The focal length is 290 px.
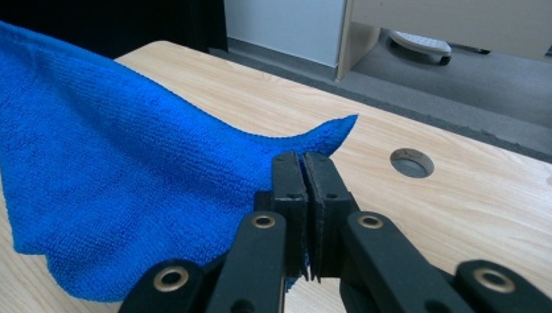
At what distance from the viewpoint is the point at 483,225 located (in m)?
0.282

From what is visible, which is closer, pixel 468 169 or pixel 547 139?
pixel 468 169

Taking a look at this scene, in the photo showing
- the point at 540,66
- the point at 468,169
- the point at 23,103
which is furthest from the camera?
the point at 540,66

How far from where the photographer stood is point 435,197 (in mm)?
306

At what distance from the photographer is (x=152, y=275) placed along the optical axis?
0.055m

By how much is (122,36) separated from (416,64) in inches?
64.60

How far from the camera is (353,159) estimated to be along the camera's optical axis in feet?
1.142

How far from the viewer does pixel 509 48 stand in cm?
110.5

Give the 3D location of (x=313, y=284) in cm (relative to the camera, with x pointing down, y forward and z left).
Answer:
(10.9, 24.4, -3.2)

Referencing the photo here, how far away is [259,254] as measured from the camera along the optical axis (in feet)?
0.189

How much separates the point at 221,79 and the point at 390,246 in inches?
18.39

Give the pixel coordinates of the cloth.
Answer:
(119, 190)

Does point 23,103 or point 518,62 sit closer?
point 23,103

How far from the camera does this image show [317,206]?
0.073 metres

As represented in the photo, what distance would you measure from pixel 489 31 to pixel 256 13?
114.2cm

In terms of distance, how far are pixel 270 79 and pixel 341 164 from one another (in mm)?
216

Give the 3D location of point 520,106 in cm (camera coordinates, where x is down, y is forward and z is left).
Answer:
(-24.3, 138.7, -118.6)

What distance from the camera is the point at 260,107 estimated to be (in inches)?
16.79
